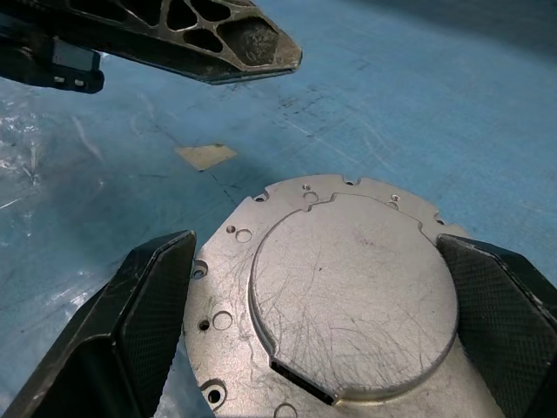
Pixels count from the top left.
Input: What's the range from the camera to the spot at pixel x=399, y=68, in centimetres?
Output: About 26.8 cm from the camera.
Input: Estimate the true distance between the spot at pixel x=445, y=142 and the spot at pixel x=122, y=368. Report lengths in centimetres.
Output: About 20.9 cm apart.
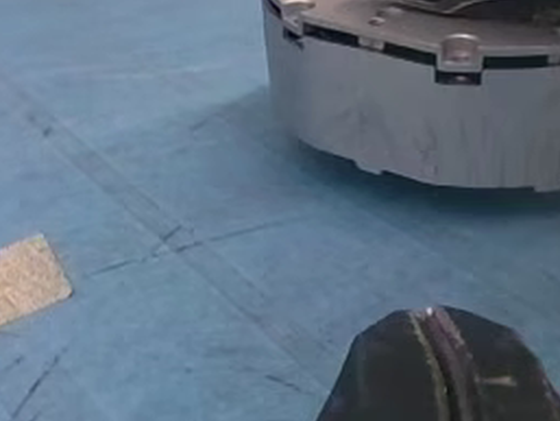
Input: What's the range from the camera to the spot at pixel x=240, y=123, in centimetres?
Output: About 21.3 cm from the camera.
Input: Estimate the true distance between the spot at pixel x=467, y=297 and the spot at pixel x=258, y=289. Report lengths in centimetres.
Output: About 3.6 cm apart.
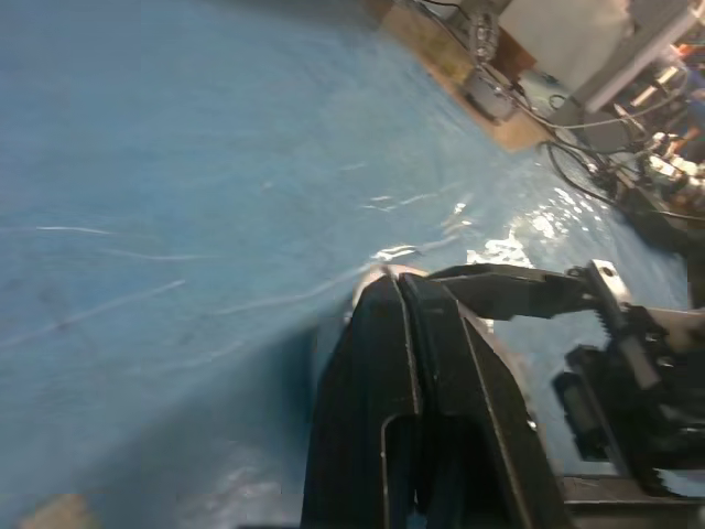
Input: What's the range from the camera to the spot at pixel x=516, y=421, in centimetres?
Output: About 5.9 cm from the camera.
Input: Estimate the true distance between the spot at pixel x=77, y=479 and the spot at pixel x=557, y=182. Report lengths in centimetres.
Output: About 57.9 cm apart.
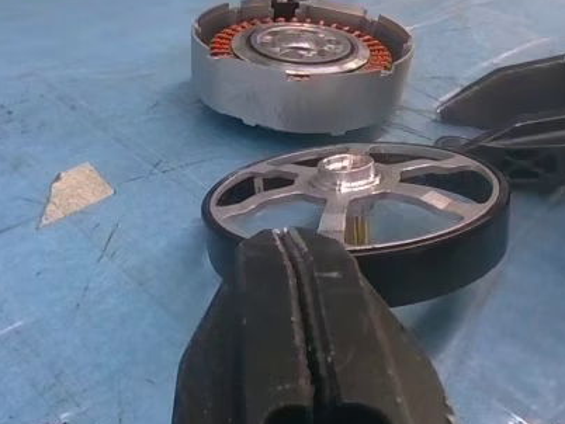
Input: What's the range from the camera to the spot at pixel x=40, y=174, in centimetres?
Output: About 19.9 cm from the camera.
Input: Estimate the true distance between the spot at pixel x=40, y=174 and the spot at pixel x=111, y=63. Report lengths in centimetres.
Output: About 10.3 cm apart.
